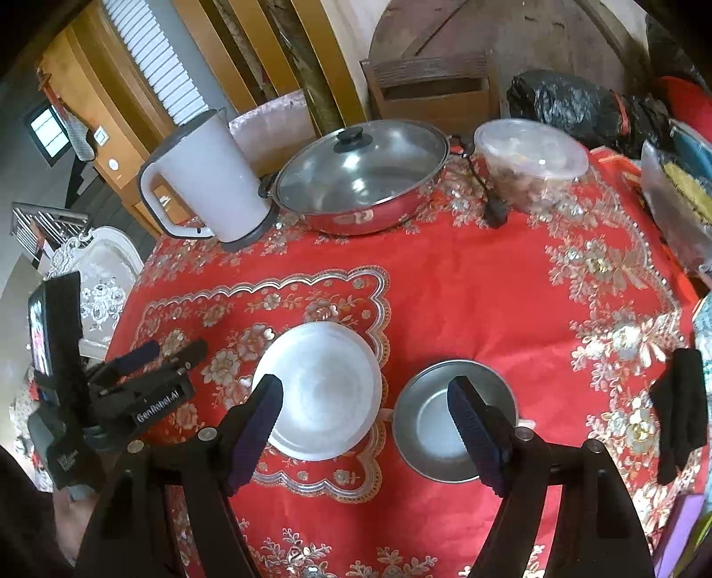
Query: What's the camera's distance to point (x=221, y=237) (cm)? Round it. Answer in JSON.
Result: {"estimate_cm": 45}
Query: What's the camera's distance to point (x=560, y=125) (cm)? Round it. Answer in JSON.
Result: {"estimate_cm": 40}
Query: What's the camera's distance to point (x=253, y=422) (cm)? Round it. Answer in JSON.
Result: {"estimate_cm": 9}
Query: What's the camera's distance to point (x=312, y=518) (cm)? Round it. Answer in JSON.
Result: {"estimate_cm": 21}
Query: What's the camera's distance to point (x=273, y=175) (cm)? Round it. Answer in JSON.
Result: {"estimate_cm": 43}
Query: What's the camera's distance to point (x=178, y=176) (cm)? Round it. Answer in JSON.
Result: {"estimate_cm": 32}
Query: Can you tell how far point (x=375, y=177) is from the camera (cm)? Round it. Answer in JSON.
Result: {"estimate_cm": 44}
